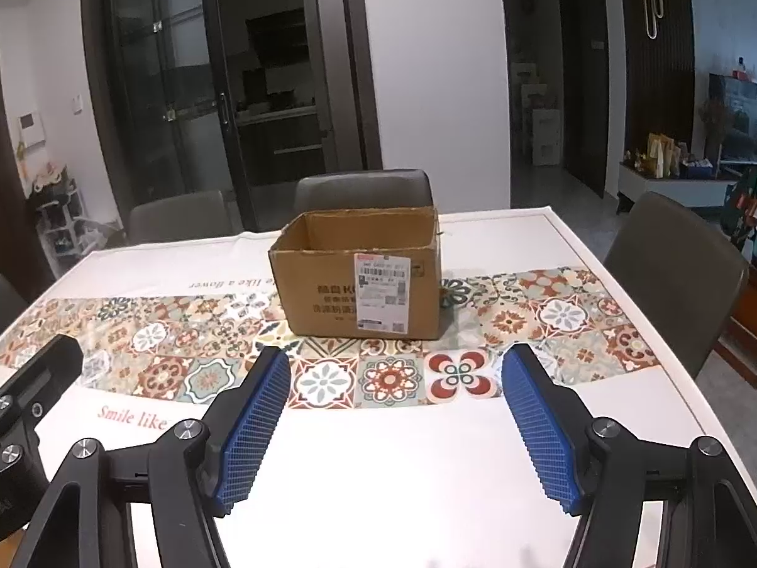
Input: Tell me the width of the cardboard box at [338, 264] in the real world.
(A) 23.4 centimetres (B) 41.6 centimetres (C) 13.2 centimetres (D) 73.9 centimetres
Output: (A) 23.4 centimetres
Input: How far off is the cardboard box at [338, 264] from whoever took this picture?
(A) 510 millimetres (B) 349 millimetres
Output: (A) 510 millimetres
